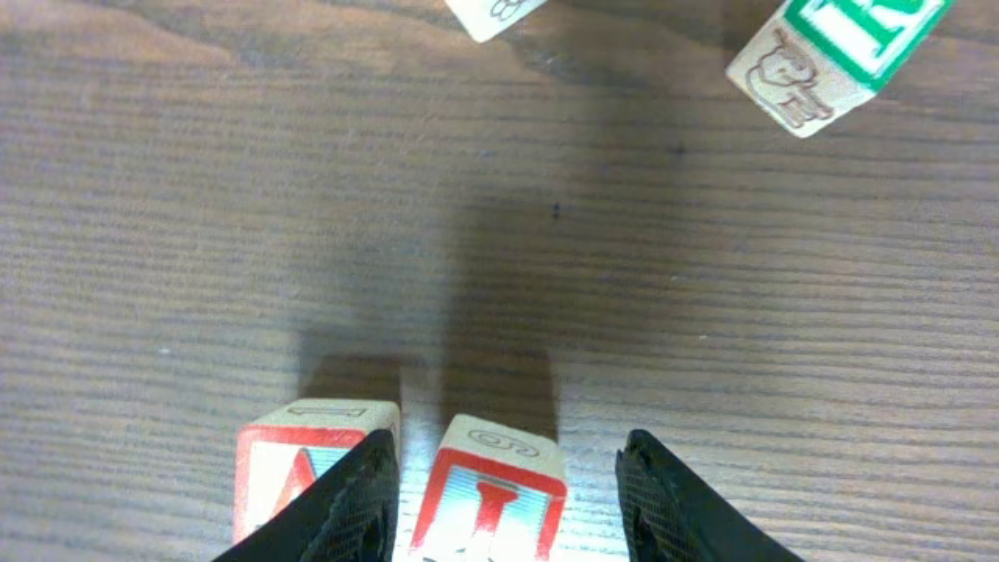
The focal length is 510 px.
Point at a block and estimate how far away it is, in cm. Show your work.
Pixel: (494, 498)
Opposite edges: (429, 484), (560, 519)
Apparent size = sqrt((560 - 429)^2 + (519 - 484)^2) = 136 px
True size: about 2.9 cm
Depth = focal length * true size / apparent size = 510 * 2.9 / 136 = 10.9 cm
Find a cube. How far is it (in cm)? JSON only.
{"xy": [831, 47], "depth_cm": 11.0}
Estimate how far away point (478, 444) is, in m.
0.118
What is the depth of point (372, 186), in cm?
14.3
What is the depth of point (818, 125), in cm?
13.0
